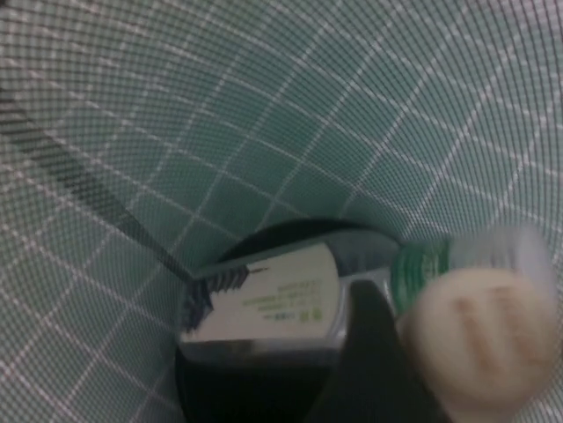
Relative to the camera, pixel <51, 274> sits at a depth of 0.41 m.
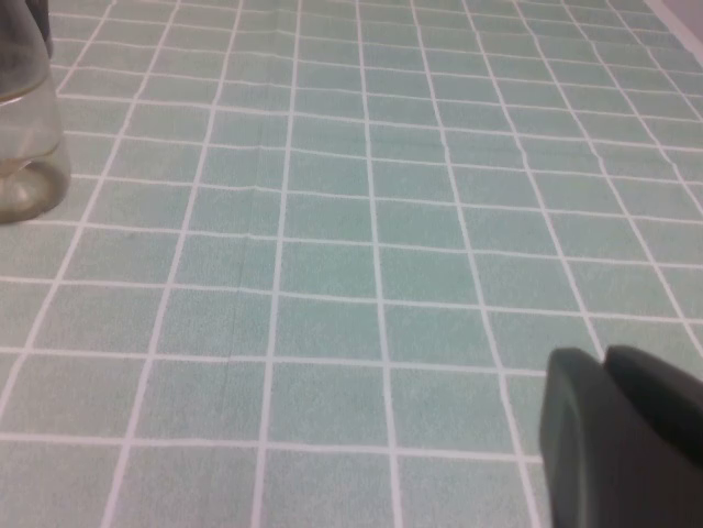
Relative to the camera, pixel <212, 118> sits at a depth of 0.42 m.
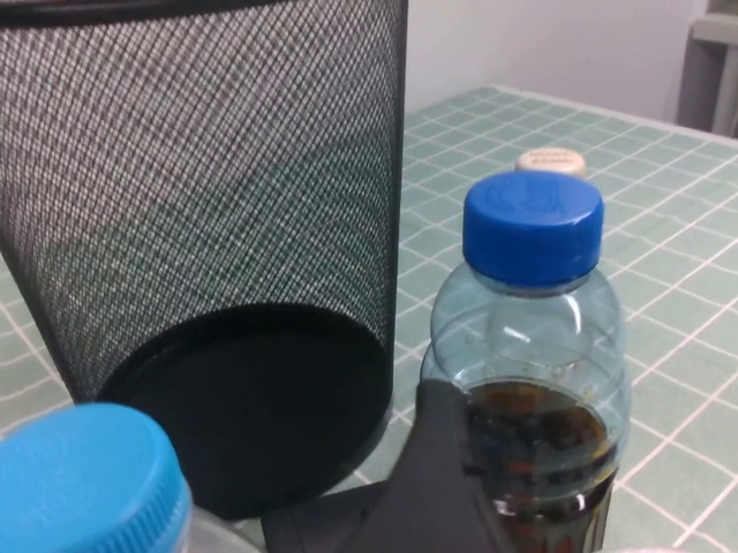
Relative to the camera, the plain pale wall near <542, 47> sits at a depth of 1.02 m.
